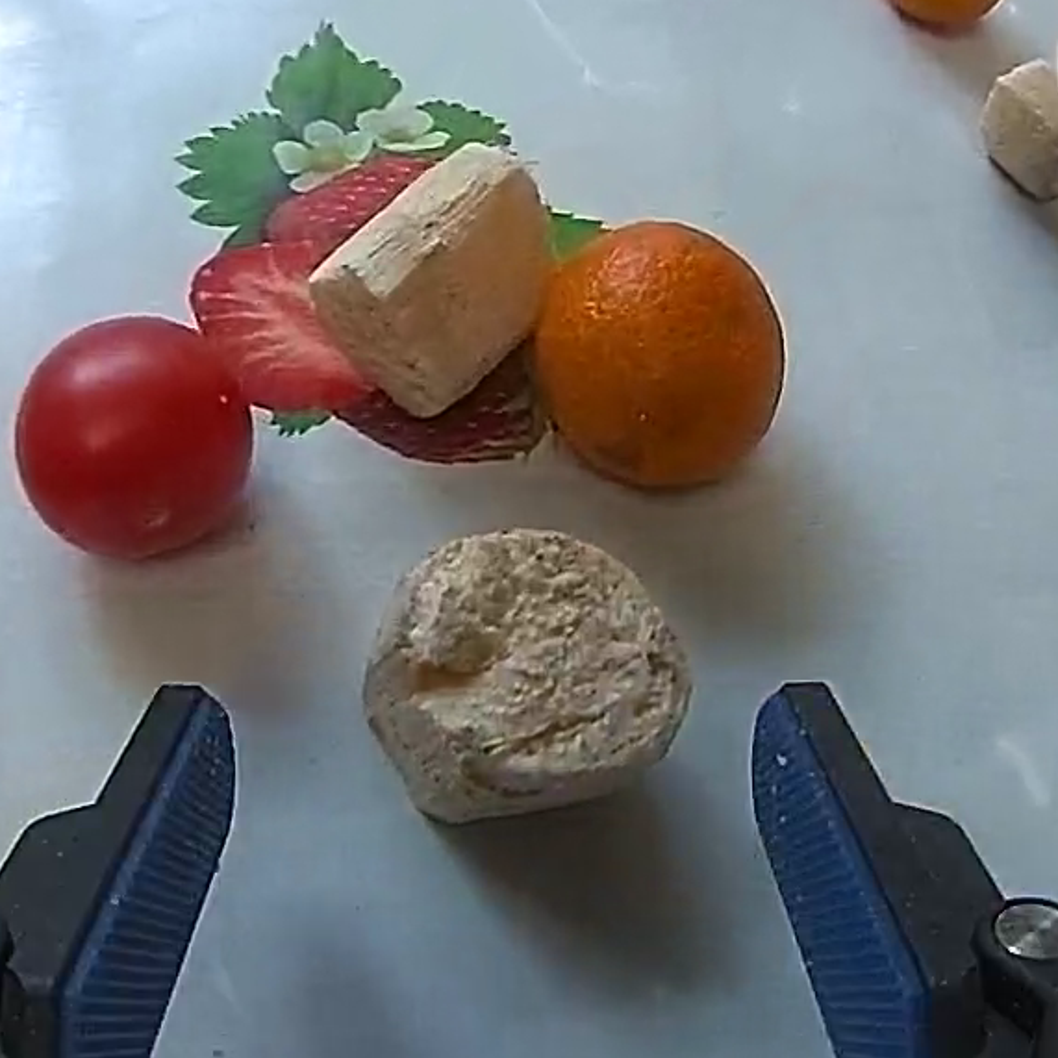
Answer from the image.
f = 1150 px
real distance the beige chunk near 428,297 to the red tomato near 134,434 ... 4 centimeters
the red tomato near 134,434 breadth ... 3 centimeters
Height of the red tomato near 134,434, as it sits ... 3 centimeters
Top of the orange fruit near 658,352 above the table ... 3 centimeters
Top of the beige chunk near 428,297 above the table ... 3 centimeters
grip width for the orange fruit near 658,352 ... 3 centimeters
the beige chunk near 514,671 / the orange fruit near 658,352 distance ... 5 centimeters
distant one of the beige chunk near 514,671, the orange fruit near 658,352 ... the orange fruit
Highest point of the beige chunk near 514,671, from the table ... 3 centimeters
